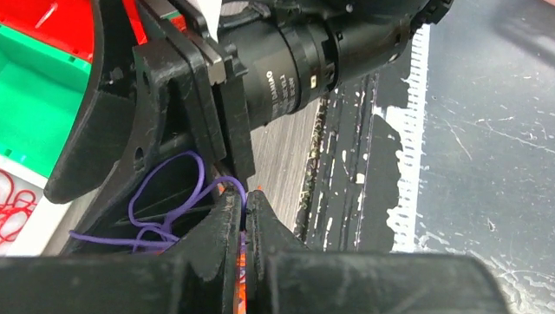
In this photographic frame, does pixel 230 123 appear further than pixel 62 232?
No

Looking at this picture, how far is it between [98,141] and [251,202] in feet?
0.362

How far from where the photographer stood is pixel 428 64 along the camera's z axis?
53.1 centimetres

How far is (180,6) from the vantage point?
139mm

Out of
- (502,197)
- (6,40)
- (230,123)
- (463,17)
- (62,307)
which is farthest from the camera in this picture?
(463,17)

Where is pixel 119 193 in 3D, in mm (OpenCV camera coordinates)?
(-65, 15, 148)

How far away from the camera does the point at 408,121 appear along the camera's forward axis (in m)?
0.500

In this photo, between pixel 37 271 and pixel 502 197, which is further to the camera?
pixel 502 197

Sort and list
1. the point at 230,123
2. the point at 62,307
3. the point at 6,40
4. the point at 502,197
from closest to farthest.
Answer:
the point at 62,307, the point at 230,123, the point at 6,40, the point at 502,197

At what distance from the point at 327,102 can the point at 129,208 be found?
0.368 metres

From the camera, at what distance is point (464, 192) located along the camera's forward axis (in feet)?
1.584

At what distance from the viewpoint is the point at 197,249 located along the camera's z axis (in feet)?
0.276

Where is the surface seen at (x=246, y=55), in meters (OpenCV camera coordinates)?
(-0.014, -0.044, 0.162)

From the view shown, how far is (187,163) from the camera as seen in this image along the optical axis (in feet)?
0.525

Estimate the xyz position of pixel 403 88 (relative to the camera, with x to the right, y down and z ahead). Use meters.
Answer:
(0.167, -0.091, 0.513)

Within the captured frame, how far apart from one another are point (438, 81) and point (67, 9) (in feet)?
1.659

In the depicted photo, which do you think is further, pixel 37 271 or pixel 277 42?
pixel 277 42

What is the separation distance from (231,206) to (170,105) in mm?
46

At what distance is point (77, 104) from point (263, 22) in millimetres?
350

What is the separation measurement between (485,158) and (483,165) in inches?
0.41

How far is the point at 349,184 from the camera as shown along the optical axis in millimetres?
463

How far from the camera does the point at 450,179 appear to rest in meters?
0.485

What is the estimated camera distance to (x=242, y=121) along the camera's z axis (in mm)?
156
